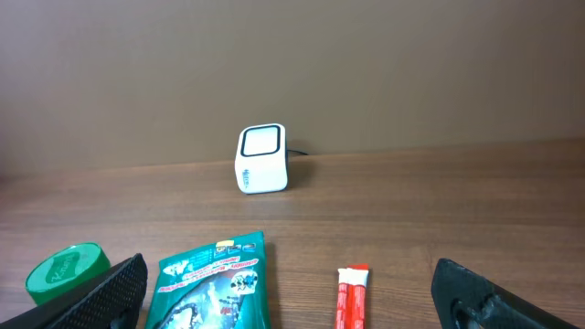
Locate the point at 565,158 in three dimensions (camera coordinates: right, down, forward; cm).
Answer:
(44.4, -0.8, 47.4)

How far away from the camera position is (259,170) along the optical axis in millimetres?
506

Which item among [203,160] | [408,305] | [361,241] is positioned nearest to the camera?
[408,305]

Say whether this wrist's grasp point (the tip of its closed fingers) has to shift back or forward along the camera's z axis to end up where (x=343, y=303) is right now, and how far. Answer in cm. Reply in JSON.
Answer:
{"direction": "forward", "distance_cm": 19.0}

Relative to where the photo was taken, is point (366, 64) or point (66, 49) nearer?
point (366, 64)

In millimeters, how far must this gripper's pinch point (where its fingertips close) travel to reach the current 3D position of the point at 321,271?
262

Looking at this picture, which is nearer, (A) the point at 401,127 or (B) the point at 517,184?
(B) the point at 517,184

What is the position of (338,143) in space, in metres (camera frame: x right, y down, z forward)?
(0.102, -0.043, 0.620)

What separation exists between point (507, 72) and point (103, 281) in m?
0.63

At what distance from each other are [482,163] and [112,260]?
60.1 centimetres

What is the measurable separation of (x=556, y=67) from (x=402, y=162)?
287mm

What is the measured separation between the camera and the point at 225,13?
1.782ft

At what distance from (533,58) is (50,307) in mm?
654

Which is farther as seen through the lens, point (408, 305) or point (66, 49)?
point (66, 49)

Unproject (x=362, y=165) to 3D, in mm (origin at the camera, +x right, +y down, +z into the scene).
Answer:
(137, 5, 559)

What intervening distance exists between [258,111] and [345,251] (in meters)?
0.36

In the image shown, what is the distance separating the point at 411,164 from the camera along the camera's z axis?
533 millimetres

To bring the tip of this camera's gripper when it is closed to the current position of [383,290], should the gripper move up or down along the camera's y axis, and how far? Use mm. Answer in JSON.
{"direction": "down", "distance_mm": 95}

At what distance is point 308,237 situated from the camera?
15.66 inches

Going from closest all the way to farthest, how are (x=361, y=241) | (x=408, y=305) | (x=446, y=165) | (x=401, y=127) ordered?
(x=408, y=305)
(x=361, y=241)
(x=446, y=165)
(x=401, y=127)

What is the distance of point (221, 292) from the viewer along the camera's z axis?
0.992 ft

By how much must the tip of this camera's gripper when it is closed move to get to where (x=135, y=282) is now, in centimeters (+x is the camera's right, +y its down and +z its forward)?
(-4.6, 0.1, -0.6)

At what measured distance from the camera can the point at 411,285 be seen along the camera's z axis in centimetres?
30.3

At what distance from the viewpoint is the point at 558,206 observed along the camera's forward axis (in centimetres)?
37.6

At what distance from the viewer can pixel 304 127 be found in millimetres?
618

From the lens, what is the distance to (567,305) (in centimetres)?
25.9

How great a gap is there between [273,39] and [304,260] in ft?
1.31
